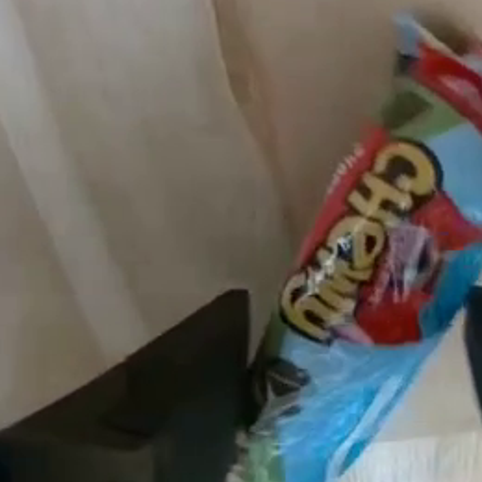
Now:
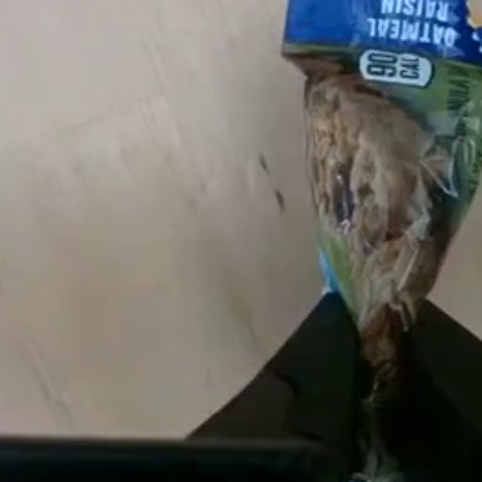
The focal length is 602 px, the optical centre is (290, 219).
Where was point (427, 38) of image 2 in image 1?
out of view
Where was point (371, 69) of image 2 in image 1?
moved
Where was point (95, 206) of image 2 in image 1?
out of view
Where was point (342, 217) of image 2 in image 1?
moved
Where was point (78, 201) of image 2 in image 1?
out of view
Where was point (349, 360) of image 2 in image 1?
on the gripper
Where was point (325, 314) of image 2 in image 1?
on the gripper
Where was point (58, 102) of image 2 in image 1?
out of view
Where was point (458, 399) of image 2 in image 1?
on the gripper
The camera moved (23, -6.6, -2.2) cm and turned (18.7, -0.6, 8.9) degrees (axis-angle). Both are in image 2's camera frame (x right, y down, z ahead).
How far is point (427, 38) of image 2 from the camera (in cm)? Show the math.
In image 1: out of view, so can't triangulate
Depth by eye ≈ 8.7 cm
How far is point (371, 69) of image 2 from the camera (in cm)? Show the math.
In image 1: it moved, so can't triangulate
Depth by eye ≈ 8.7 cm
